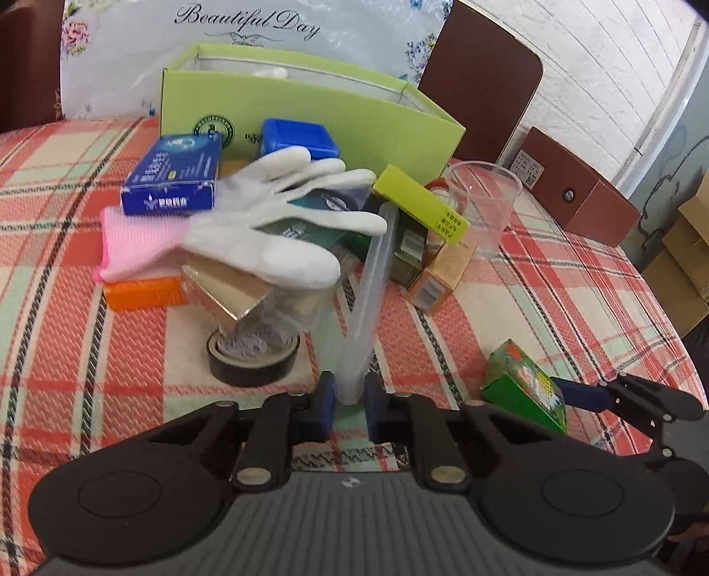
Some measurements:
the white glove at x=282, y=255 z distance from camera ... 14.4 centimeters
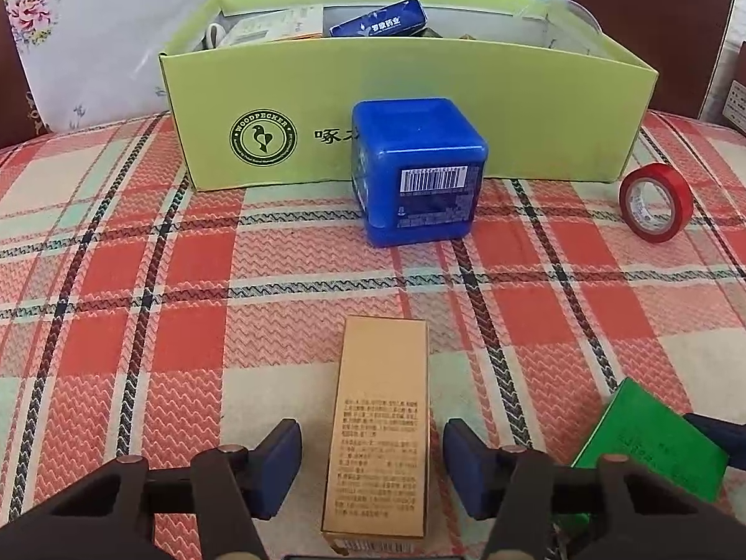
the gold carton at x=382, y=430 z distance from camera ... 13.6 centimeters
